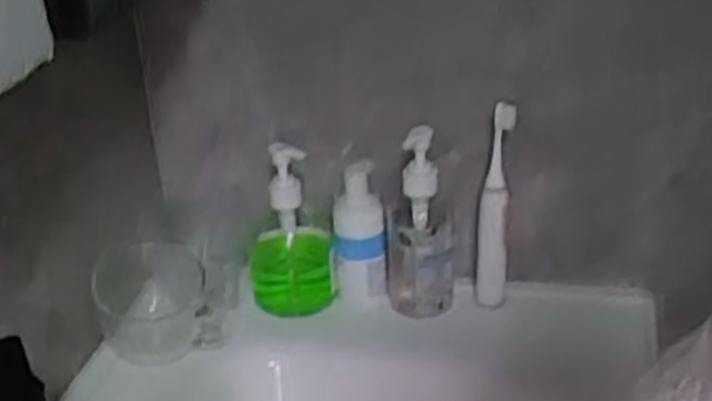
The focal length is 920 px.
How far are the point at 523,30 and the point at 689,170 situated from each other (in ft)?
0.600

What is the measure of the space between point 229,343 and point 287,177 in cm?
16.6

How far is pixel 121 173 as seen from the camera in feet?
2.885

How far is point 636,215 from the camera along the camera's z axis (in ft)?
2.873

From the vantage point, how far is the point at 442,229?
0.855 meters

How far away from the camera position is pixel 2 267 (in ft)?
3.098

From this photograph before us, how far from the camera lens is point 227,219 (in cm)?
92.3

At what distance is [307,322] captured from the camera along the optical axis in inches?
34.70

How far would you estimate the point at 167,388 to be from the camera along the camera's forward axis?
2.642 ft

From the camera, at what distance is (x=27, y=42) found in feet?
1.647

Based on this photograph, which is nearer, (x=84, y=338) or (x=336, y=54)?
(x=84, y=338)

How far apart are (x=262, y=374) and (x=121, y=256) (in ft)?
0.557

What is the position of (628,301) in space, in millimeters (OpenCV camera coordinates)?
(241, 94, 896)

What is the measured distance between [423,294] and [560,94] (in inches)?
8.41

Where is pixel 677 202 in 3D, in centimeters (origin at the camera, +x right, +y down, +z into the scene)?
(27.1, 0.5, 86.7)

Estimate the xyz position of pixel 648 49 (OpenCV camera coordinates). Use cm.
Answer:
(22.7, -11.9, 80.7)

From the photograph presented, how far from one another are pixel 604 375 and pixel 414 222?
206mm

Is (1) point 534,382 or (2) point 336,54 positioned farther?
(2) point 336,54

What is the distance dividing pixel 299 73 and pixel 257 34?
2.91 inches

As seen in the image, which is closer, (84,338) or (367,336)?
(84,338)

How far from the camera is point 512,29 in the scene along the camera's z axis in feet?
2.811
